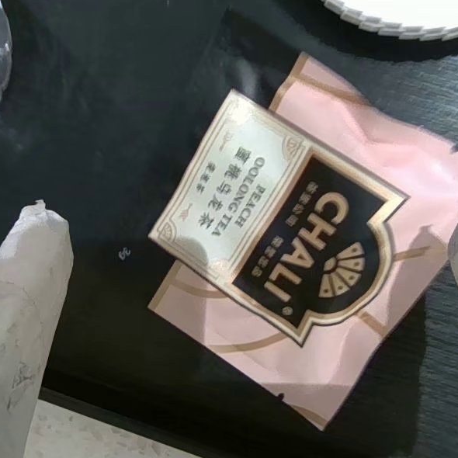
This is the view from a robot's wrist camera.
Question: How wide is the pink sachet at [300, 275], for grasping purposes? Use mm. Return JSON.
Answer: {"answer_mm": 76}

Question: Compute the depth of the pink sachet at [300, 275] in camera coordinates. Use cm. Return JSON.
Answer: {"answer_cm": 15}

